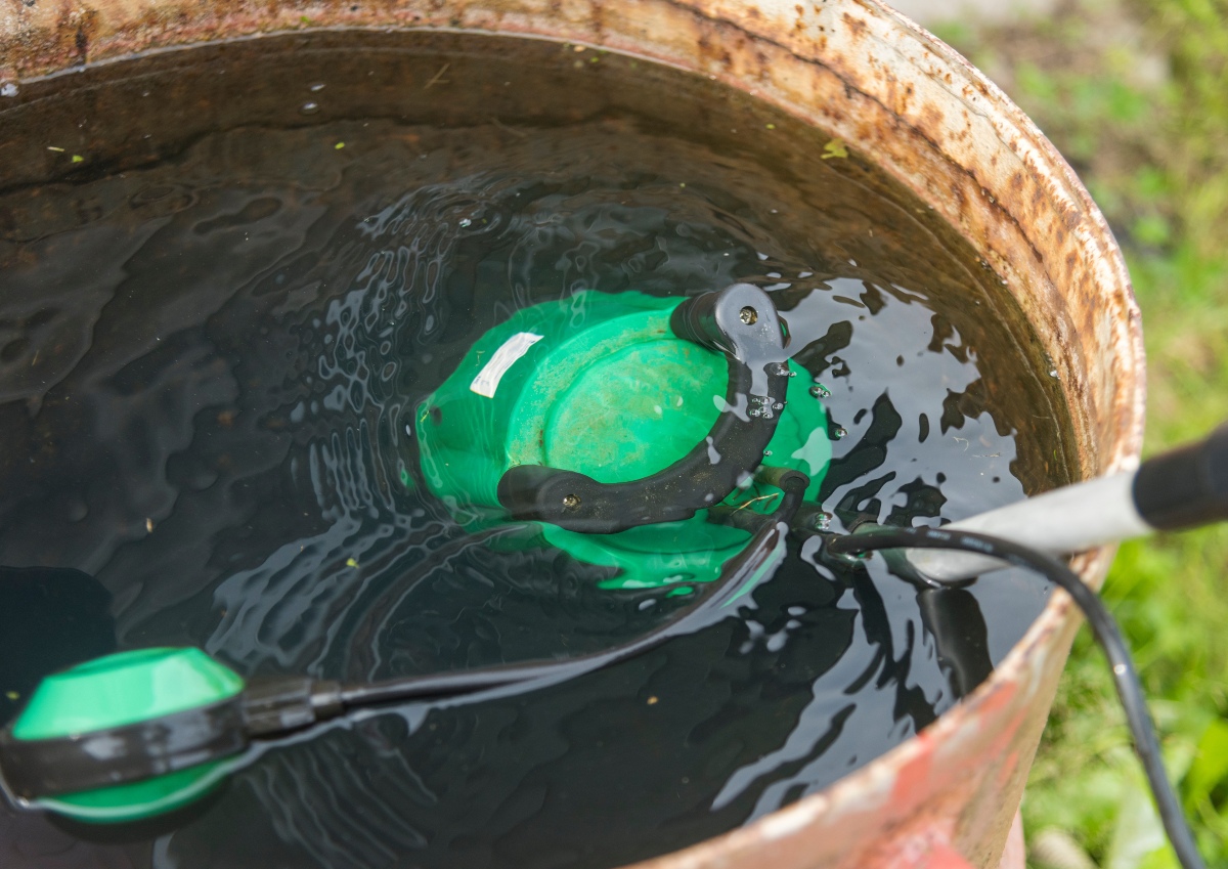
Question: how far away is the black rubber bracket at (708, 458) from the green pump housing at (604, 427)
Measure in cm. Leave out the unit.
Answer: 5.5

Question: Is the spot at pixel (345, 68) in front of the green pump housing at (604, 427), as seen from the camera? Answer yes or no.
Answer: No

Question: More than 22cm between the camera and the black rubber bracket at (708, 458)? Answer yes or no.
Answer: Yes

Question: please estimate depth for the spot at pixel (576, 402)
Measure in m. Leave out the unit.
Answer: 0.525

